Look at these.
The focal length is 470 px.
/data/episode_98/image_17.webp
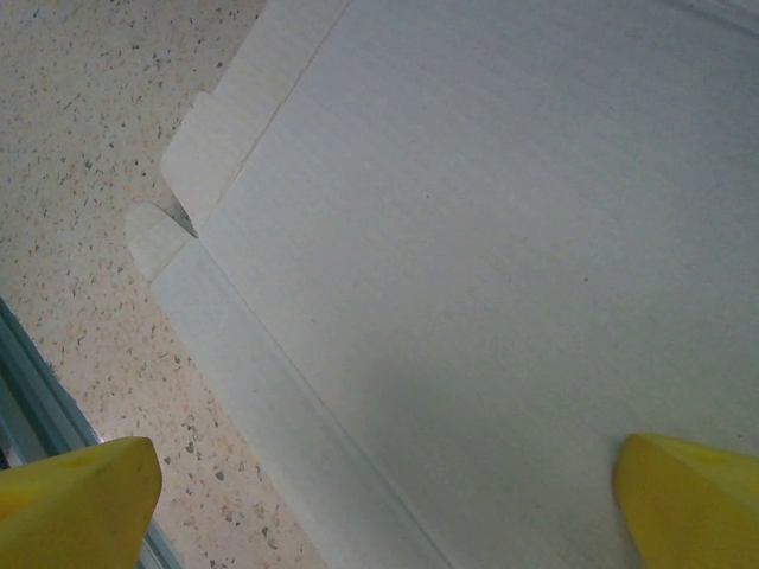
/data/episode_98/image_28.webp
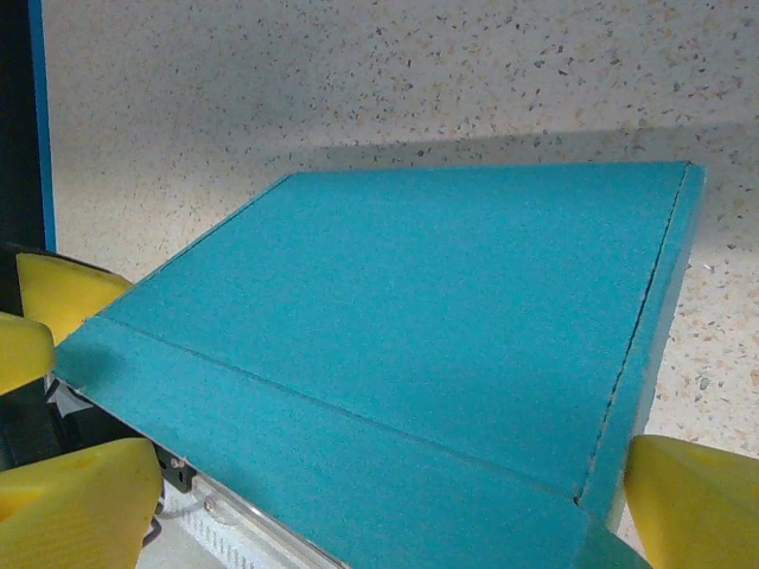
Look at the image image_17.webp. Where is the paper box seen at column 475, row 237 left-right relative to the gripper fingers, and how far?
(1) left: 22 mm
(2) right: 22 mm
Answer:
(2)
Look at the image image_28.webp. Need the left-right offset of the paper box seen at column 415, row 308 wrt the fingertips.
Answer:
right: 8 mm
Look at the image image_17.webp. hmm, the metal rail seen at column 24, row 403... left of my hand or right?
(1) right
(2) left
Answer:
(2)
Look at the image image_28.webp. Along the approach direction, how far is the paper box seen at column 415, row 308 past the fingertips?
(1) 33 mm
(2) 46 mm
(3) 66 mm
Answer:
(2)
